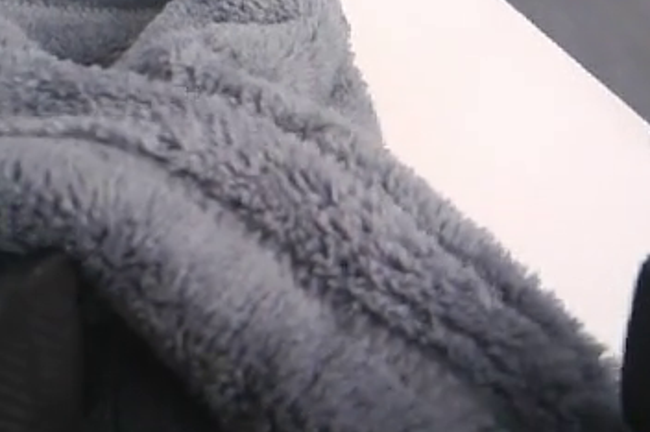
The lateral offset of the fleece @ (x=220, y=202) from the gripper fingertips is two centimetres to the left.
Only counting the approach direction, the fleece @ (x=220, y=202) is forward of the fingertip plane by two centimetres.
